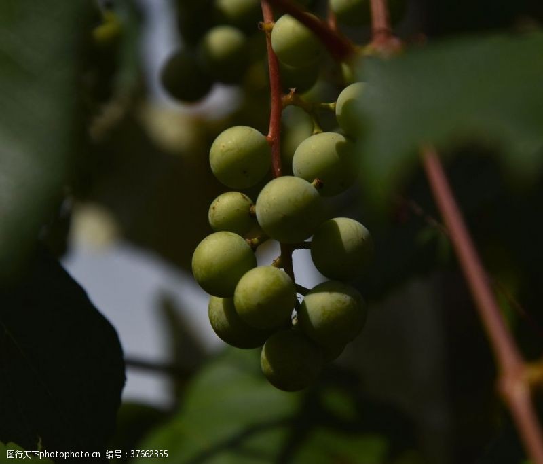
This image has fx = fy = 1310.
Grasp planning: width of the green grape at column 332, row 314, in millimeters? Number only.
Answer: 15
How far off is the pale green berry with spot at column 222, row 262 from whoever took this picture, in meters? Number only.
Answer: 0.283
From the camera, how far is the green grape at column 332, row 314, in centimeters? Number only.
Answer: 27.9
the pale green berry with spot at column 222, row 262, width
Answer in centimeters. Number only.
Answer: 1.4
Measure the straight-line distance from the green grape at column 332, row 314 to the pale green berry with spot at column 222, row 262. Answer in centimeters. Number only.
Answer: 2.6
